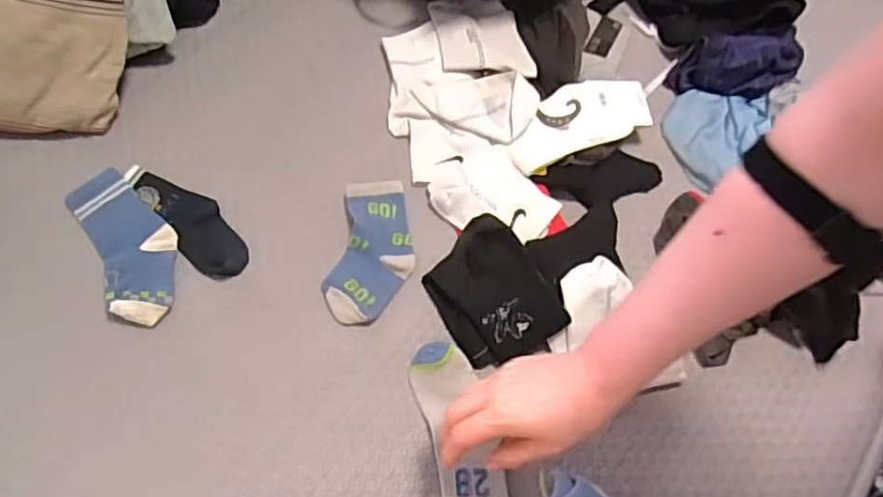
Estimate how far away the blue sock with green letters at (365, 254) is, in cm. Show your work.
Endpoints: (391, 183), (355, 326)
Real span ~ 15.6 cm
Span in the image = sqrt((391 - 355)**2 + (326 - 183)**2) = 147 px
Focal length ~ 610 px
Depth = focal length * real span / span in the image = 610 * 15.6 / 147 = 64.7 cm
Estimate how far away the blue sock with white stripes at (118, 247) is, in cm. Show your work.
Endpoints: (102, 172), (160, 323)
Real span ~ 16.5 cm
Span in the image = sqrt((160 - 102)**2 + (323 - 172)**2) = 162 px
Depth = focal length * real span / span in the image = 610 * 16.5 / 162 = 62.1 cm
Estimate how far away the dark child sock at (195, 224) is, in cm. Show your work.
Endpoints: (138, 168), (220, 280)
Real span ~ 14.6 cm
Span in the image = sqrt((220 - 138)**2 + (280 - 168)**2) = 139 px
Depth = focal length * real span / span in the image = 610 * 14.6 / 139 = 64.1 cm
